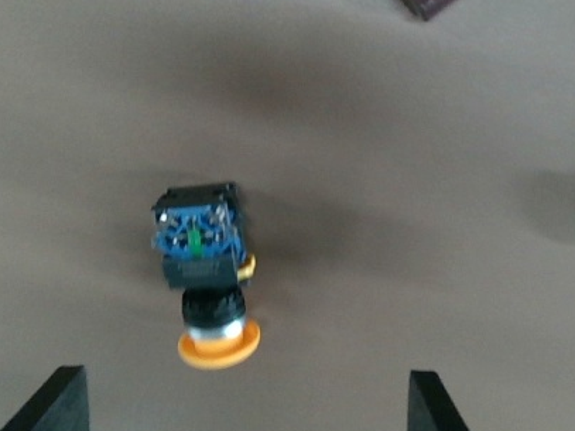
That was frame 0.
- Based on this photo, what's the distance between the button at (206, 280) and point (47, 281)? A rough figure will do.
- 9 cm.
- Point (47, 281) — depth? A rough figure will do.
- 28 cm.
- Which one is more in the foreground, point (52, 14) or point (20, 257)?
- Point (52, 14).
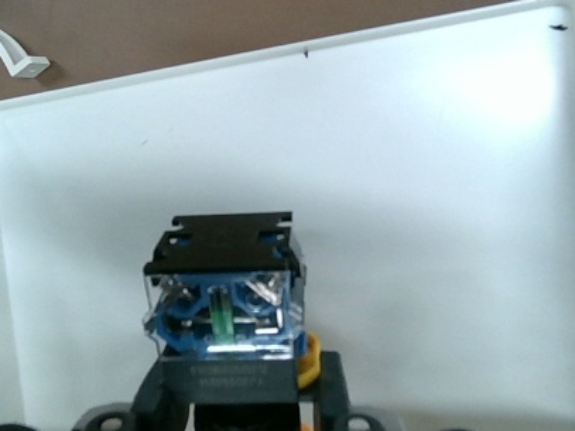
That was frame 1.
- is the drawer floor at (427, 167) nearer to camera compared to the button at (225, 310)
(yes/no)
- No.
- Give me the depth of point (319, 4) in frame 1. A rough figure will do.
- 41 cm.
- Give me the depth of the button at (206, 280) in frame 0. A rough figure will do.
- 24 cm.
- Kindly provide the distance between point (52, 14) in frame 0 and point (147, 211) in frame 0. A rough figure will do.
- 10 cm.
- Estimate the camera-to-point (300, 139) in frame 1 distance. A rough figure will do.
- 21 cm.
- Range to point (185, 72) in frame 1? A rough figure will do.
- 21 cm.
